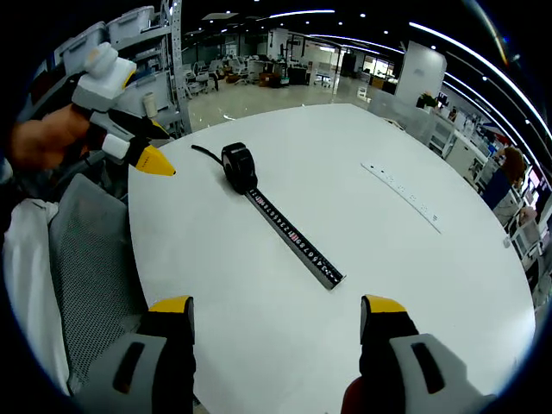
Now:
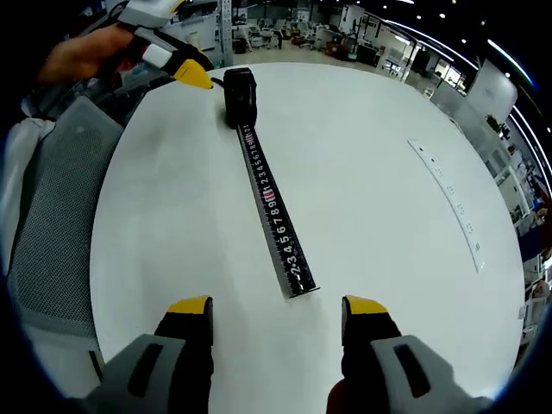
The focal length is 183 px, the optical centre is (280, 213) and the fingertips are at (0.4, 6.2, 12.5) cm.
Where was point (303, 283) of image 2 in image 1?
[336, 277]
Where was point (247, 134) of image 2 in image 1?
[256, 197]
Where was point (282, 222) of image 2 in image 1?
[309, 249]
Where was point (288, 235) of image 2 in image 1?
[316, 256]
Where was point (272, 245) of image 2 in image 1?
[310, 263]
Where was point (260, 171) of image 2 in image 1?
[280, 222]
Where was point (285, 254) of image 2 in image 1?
[319, 266]
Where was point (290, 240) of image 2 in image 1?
[318, 258]
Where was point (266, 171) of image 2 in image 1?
[285, 221]
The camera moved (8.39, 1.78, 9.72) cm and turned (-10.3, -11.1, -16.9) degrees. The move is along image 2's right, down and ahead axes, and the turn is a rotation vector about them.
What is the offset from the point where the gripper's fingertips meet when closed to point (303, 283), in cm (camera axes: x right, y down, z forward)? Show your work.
Same point in image 1: (336, 277)
Lens distortion: small
Without the rotation = (336, 277) rotated by (10.3, 11.1, 16.9) degrees = (356, 264)
Parallax in x = 356 - 303 = 53 px
Pixels from centre = 356 - 280 = 76 px
Depth = (focal length * move right - pixels from centre * move ahead) / parallax = (183 * 8.39 - 76 * 9.72) / 53 = (1535.37 - 738.72) / 53 = 796.65 / 53 = 15.0 cm
Right of the camera ~ 2.0 cm
Down from the camera ~ 6.1 cm
From the fingertips = (right, down, depth) - fingertips = (2.0, 6.1, 15.0) - (0.4, 6.2, 12.5) = (1.6, -0.1, 2.5) cm
Is that point where the fingertips would close? no
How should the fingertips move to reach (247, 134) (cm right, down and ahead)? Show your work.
Same point in image 1: (256, 197)
Lens distortion: small
Without the rotation = (256, 197) rotated by (10.3, 11.1, 16.9) degrees = (302, 162)
Parallax in x = 302 - 247 = 55 px
Pixels from centre = 302 - 280 = 22 px
Depth = (focal length * move right - pixels from centre * move ahead) / parallax = (183 * 8.39 - 22 * 9.72) / 55 = (1535.37 - 213.84) / 55 = 1321.53 / 55 = 24.0 cm
Right of the camera ~ -4.7 cm
Down from the camera ~ -11.2 cm
From the fingertips = (right, down, depth) - fingertips = (-4.7, -11.2, 24.0) - (0.4, 6.2, 12.5) = (-5.1, -17.4, 11.5) cm
Is that point where the fingertips would close? no
